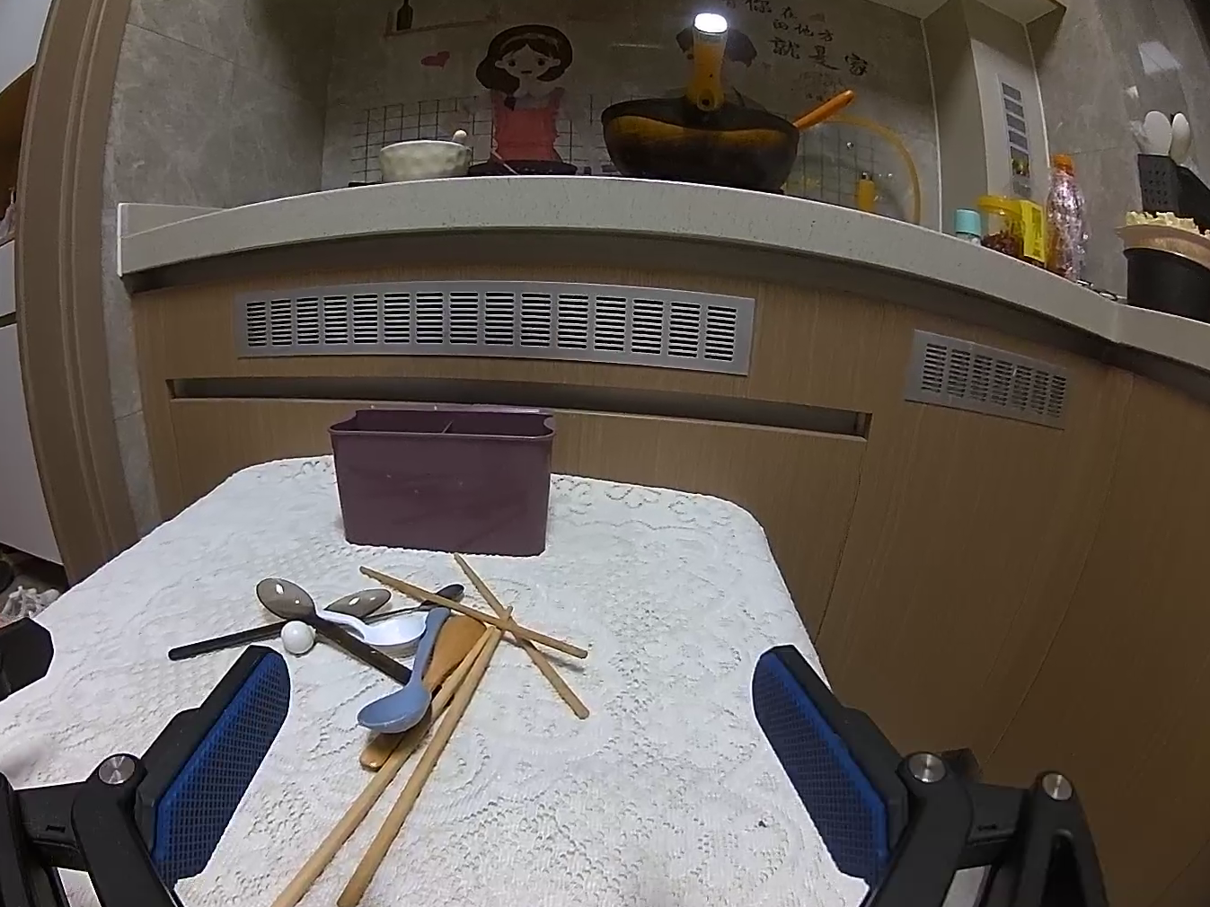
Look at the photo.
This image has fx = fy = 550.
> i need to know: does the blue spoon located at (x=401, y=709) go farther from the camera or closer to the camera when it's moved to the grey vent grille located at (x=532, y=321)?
farther
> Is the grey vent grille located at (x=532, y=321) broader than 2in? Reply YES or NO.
YES
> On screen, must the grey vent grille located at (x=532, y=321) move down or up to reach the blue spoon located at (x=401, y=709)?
down
